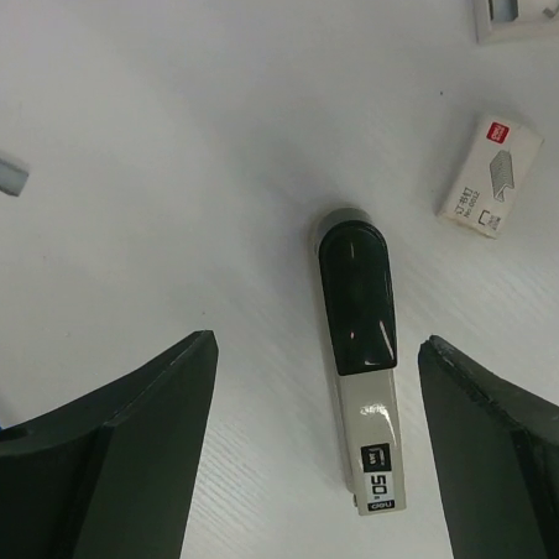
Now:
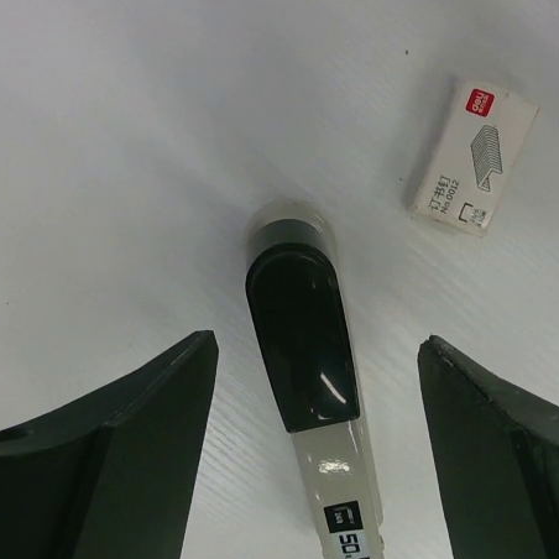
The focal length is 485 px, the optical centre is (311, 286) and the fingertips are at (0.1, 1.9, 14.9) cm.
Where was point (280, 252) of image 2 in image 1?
[347, 227]
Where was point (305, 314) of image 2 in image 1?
[364, 276]
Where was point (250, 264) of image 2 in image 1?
[320, 239]
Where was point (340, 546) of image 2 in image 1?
[371, 486]
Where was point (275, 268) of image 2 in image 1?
[343, 239]
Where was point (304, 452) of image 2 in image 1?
[350, 394]
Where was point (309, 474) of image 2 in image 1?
[352, 415]
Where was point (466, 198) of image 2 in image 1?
[485, 206]
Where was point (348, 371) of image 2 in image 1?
[392, 325]
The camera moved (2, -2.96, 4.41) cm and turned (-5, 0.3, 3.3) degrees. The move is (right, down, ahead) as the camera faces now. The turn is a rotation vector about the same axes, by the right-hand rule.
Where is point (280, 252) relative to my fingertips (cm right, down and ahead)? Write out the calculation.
In image 1: (347, 227)
Lens distortion: small
Without the rotation = (347, 227) rotated by (5, -0.3, -3.3) degrees = (340, 182)
Parallax in y = 182 - 252 = -70 px
Pixels from centre = 182 - 286 = -104 px
Depth = (focal length * move down - pixels from centre * move ahead) / parallax = (485 * (-2.96) - (-104) * 4.41) / (-70) = (-1435.6 - (-458.64)) / (-70) = -976.96 / (-70) = 14.0 cm
Right of the camera = (x - centre x) * depth / focal length = (280 - 311) * 14.0 / 485 = -0.9 cm
Down from the camera = (y - centre y) * depth / focal length = (252 - 286) * 14.0 / 485 = -1.0 cm
Offset = (right, down, depth) - fingertips = (-0.9, -1.0, 14.0) - (0.1, 1.9, 14.9) = (-1.0, -2.9, -0.9) cm
Would closing now pinch that exact spot? no
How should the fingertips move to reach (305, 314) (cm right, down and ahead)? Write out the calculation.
In image 1: (364, 276)
Lens distortion: small
Without the rotation = (364, 276) rotated by (5, -0.3, -3.3) degrees = (360, 231)
Parallax in y = 231 - 314 = -83 px
Pixels from centre = 231 - 286 = -55 px
Depth = (focal length * move down - pixels from centre * move ahead) / parallax = (485 * (-2.96) - (-55) * 4.41) / (-83) = (-1435.6 - (-242.55)) / (-83) = -1193.05 / (-83) = 14.4 cm
Right of the camera = (x - centre x) * depth / focal length = (305 - 311) * 14.4 / 485 = -0.2 cm
Down from the camera = (y - centre y) * depth / focal length = (314 - 286) * 14.4 / 485 = 0.8 cm
Offset = (right, down, depth) - fingertips = (-0.2, 0.8, 14.4) - (0.1, 1.9, 14.9) = (-0.3, -1.1, -0.5) cm
Would closing now pinch that exact spot? maybe
